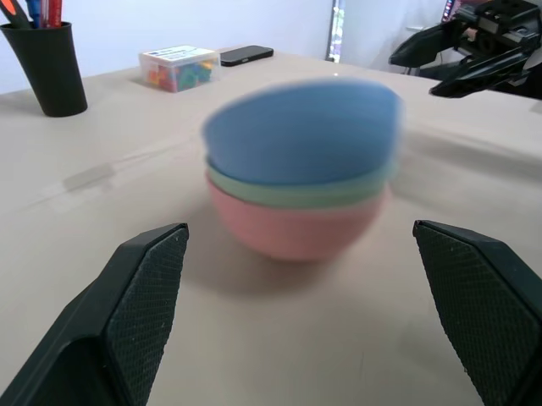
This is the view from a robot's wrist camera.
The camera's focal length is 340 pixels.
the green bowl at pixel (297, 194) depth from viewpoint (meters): 0.188
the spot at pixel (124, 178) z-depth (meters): 0.366
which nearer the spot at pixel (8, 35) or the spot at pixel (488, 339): spot at pixel (488, 339)
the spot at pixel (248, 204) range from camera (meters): 0.199
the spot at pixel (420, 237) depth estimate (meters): 0.099
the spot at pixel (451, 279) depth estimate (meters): 0.083
